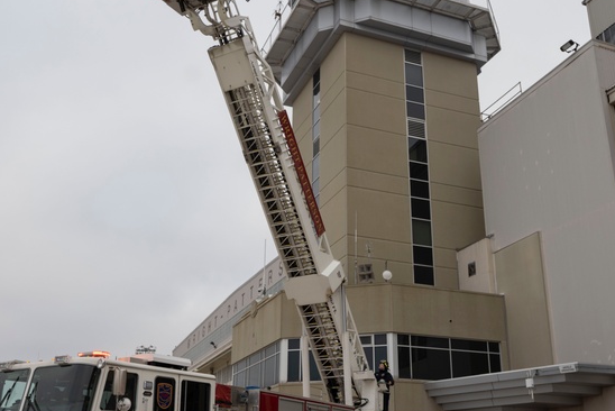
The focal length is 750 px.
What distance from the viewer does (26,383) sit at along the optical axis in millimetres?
11715

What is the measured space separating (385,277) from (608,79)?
11.6 m

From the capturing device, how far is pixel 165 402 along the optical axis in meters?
12.5

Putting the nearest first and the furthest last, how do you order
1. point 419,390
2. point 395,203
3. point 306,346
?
1. point 306,346
2. point 419,390
3. point 395,203

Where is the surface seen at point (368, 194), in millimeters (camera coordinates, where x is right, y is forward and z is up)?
(2847, 34501, 500)

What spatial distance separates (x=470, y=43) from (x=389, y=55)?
16.2 ft

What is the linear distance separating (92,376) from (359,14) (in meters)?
29.1

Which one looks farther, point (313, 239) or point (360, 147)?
point (360, 147)

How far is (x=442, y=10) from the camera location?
39.3 m

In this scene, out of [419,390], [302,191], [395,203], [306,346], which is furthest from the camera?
[395,203]

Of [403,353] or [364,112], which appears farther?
[364,112]

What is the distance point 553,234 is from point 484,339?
569 centimetres

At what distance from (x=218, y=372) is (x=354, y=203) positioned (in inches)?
869

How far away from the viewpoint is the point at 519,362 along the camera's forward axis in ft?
100

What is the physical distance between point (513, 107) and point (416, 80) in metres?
7.78

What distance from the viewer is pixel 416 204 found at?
3557 cm

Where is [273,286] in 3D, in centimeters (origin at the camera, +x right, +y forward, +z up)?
(-207, 4544, -494)

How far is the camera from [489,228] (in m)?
33.1

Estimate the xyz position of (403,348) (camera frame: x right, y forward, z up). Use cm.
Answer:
(384, 2972, -571)

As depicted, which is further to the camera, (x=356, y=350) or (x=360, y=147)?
(x=360, y=147)

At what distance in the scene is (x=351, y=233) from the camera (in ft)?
110

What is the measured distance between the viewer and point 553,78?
2868cm

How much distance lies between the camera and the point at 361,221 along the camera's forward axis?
3399 centimetres
